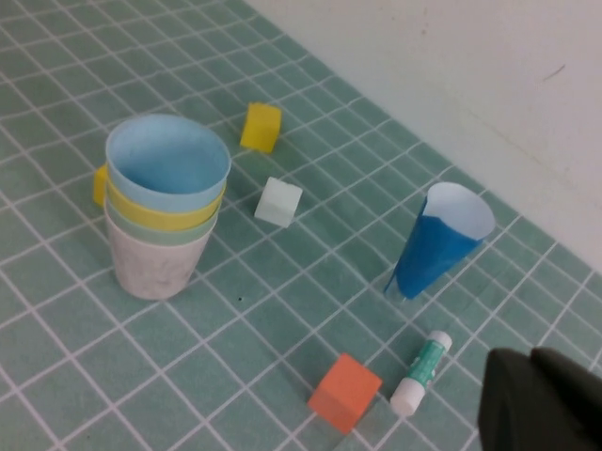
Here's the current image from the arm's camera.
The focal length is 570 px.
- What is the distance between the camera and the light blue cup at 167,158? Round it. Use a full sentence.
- The light blue cup at 167,158 sits 39 centimeters from the camera.
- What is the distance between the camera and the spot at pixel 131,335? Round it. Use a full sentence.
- The spot at pixel 131,335 sits 42 centimeters from the camera.
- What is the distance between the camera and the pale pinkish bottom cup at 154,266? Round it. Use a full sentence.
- The pale pinkish bottom cup at 154,266 sits 41 centimeters from the camera.
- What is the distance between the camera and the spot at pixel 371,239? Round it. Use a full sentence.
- The spot at pixel 371,239 sits 56 centimeters from the camera.
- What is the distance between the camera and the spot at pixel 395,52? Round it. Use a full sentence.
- The spot at pixel 395,52 sits 67 centimeters from the camera.
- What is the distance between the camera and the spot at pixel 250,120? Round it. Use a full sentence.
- The spot at pixel 250,120 sits 58 centimeters from the camera.
